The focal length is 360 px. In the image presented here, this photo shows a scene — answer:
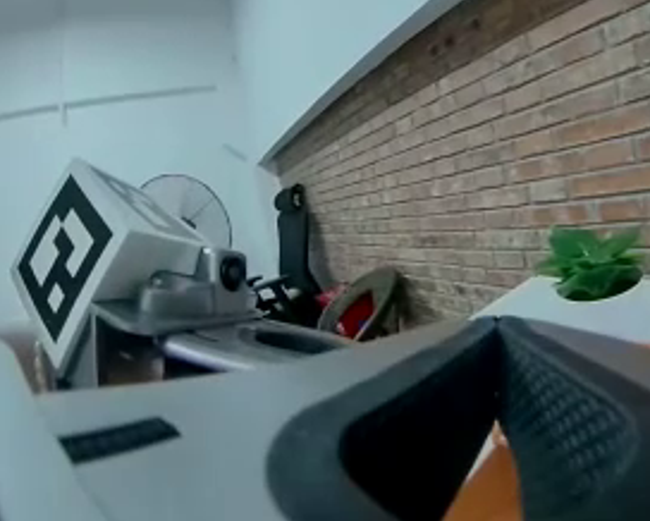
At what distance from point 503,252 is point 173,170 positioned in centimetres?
291.6

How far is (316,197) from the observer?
2.343 metres

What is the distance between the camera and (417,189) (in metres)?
1.257

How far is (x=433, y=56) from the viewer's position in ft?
3.067

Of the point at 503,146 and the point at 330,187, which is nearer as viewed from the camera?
the point at 503,146

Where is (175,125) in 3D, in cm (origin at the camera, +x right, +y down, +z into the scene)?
(-131.9, -103.7, 312.6)

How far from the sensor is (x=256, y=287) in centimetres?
267.8

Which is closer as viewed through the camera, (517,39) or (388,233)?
(517,39)

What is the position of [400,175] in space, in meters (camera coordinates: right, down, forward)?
(0.267, -0.309, 1.331)

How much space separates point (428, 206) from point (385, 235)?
399 mm

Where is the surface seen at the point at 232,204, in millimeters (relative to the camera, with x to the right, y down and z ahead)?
(-784, -445, 3286)

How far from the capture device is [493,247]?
0.976m

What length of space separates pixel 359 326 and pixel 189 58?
2.723 metres

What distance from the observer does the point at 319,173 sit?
218.5cm

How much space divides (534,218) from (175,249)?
0.831 meters

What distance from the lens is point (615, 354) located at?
70 mm

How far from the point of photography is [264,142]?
2.707 meters

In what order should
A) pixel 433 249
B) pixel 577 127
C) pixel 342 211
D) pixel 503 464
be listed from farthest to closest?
pixel 342 211, pixel 433 249, pixel 577 127, pixel 503 464

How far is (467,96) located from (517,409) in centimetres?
95.9

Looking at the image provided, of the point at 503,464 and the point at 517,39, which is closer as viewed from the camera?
the point at 503,464

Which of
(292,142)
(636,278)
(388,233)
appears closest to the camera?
(636,278)

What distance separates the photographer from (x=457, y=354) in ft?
0.304

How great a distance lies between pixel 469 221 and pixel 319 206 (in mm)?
1423
